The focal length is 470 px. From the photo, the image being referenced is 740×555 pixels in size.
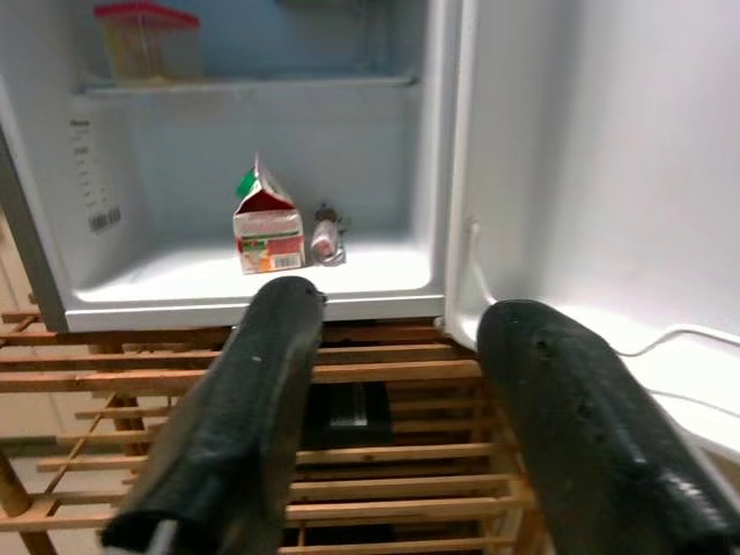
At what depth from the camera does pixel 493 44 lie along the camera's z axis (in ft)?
0.911

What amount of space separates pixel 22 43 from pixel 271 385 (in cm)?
49.5

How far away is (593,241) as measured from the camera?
0.303 m

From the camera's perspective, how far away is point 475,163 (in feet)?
0.990

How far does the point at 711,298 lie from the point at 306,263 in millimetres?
375

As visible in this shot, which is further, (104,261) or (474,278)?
(104,261)

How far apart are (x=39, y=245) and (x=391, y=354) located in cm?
34.8

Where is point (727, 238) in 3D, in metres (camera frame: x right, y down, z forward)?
(0.188, -0.018, 0.242)

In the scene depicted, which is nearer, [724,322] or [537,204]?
[724,322]

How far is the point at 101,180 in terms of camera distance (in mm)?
501

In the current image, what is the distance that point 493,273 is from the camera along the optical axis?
0.332m

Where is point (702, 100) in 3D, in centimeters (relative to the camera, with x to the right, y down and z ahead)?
(17.0, -8.8, 23.6)

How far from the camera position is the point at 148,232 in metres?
0.584

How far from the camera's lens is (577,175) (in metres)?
0.299

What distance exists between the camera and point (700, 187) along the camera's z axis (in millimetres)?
247

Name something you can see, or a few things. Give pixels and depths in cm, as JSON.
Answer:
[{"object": "little bottle", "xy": [324, 236], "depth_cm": 51.7}]

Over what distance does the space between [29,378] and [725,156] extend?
1.833ft

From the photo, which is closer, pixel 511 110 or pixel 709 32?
pixel 709 32
